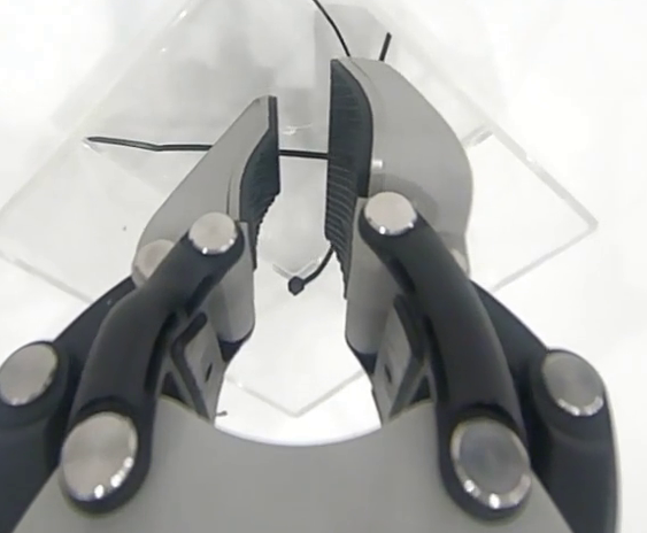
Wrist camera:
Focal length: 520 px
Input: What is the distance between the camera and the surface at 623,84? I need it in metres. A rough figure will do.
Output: 0.14
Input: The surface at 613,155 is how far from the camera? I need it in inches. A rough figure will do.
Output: 6
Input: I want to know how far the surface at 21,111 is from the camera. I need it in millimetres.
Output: 134
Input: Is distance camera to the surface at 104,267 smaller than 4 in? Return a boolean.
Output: false
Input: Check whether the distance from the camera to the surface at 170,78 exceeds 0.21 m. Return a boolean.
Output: false
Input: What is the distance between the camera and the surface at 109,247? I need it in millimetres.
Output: 172
